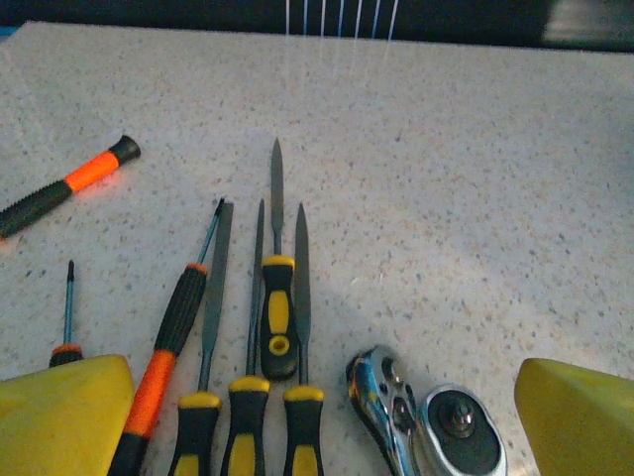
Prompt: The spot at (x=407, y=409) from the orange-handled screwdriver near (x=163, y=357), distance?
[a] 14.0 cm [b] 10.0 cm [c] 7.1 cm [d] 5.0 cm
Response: [b] 10.0 cm

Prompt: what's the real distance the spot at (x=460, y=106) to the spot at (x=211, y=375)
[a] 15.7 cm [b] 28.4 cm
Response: [b] 28.4 cm

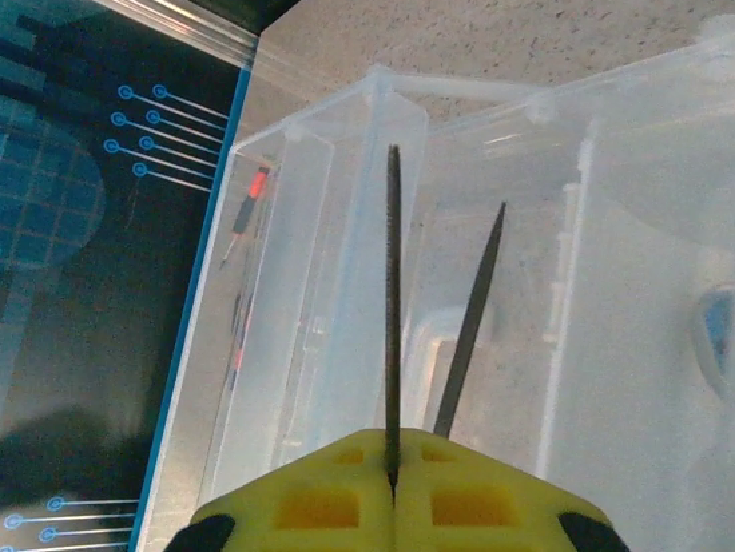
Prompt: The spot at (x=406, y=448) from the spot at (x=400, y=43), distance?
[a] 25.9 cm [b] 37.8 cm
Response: [b] 37.8 cm

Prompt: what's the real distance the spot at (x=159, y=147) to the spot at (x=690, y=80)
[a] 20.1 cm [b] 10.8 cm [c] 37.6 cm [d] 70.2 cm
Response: [d] 70.2 cm

